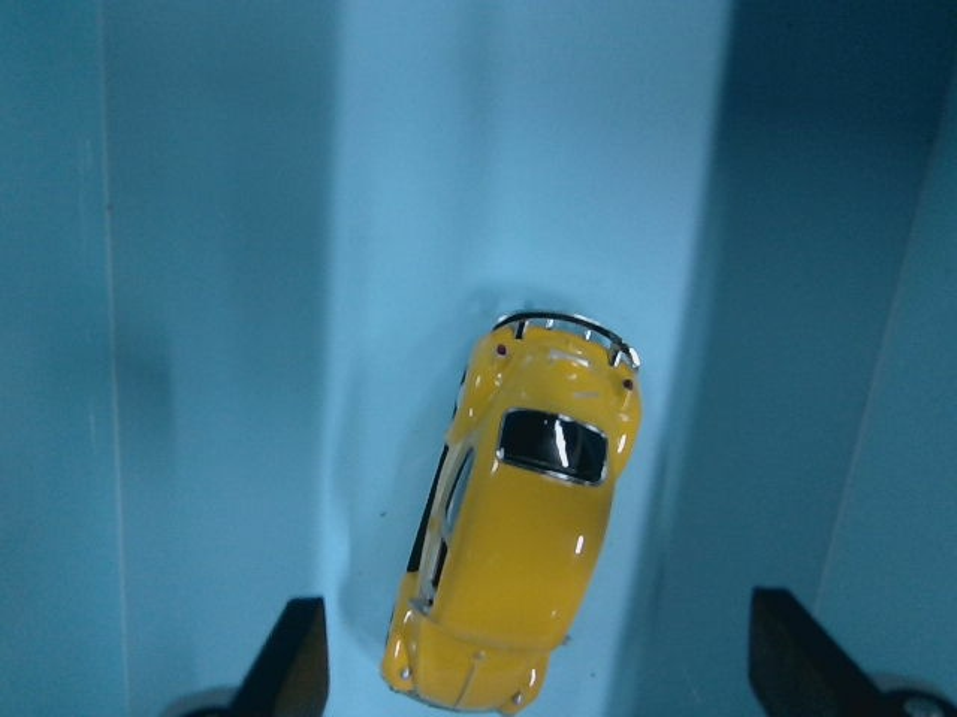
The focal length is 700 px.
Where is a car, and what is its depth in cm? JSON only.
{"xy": [546, 418], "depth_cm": 17.3}
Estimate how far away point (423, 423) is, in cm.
20.4
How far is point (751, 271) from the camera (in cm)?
19.7
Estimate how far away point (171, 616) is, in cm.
21.3
